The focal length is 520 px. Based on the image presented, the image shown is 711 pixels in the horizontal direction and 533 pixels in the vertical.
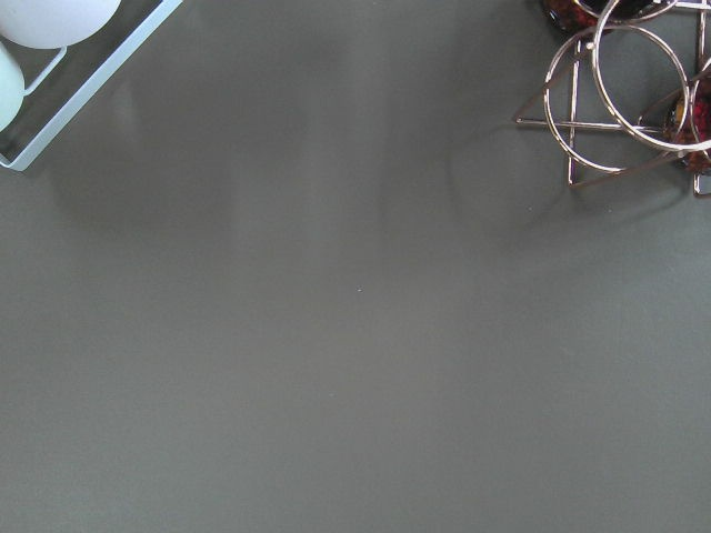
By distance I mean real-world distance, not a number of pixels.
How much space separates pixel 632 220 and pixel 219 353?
299 mm

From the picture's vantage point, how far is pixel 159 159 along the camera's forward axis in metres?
0.349

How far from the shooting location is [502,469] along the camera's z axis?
0.355 meters

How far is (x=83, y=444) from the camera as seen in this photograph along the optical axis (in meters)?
0.347

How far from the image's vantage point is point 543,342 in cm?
35.7

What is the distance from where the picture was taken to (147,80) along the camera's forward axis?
350mm

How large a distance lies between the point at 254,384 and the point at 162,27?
0.251m

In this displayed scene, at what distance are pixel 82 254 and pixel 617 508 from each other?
0.406 m

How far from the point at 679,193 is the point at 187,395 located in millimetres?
368

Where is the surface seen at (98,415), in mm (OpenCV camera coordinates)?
(-173, 99, 347)

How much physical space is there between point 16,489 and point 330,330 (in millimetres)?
236

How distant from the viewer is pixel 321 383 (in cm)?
35.2

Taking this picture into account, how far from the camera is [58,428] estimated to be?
34.6cm

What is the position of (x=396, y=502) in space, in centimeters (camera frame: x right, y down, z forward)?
(2.7, 15.9, 35.3)

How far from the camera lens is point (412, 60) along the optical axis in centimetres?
35.5

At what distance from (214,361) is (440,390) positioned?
0.508 ft

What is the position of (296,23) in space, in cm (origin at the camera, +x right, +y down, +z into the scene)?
(-4.1, -16.8, 35.3)

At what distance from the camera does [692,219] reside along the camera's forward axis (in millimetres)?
361
